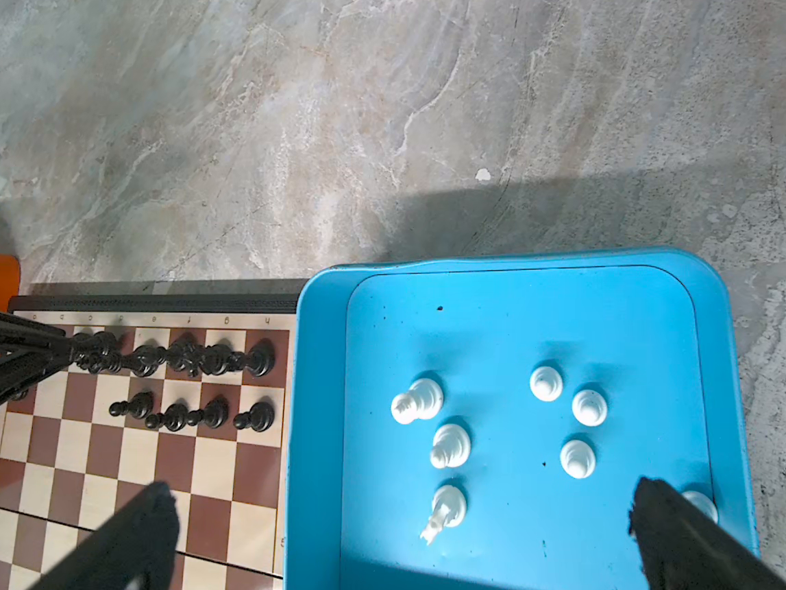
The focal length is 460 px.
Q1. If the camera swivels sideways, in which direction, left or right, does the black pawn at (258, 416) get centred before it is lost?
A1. left

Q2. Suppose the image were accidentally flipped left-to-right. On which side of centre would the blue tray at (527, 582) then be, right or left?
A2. left

